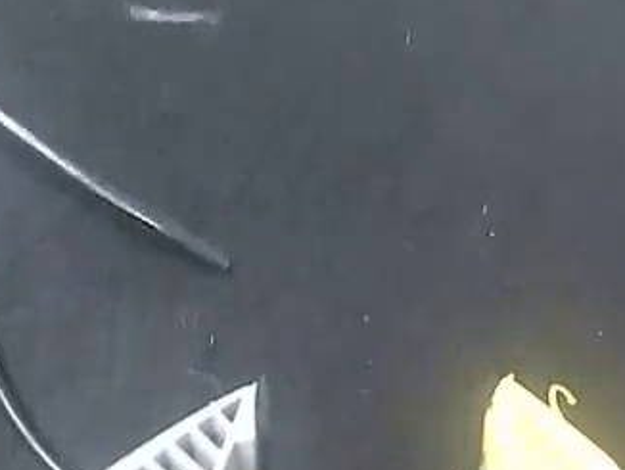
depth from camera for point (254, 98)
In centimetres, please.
Estimated at 28.9 centimetres.
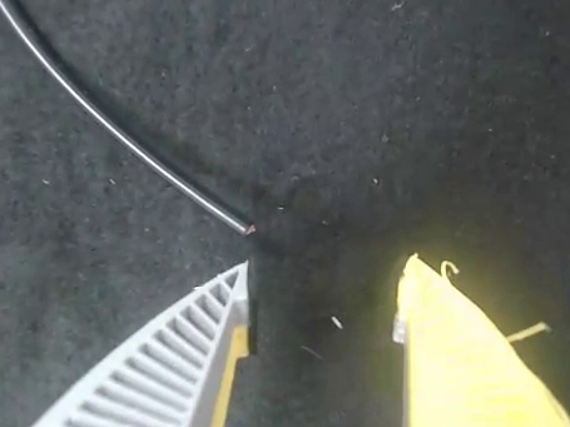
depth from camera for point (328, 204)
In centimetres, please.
Estimated at 14.4 centimetres.
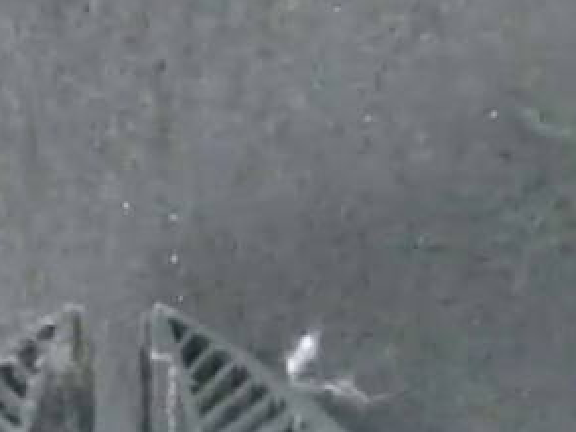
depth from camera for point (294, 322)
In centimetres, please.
Estimated at 13.8 centimetres.
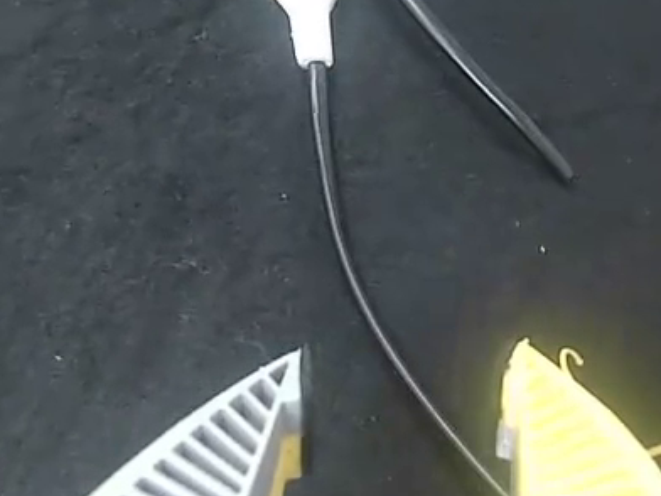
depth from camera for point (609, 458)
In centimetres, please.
Estimated at 9.4 centimetres.
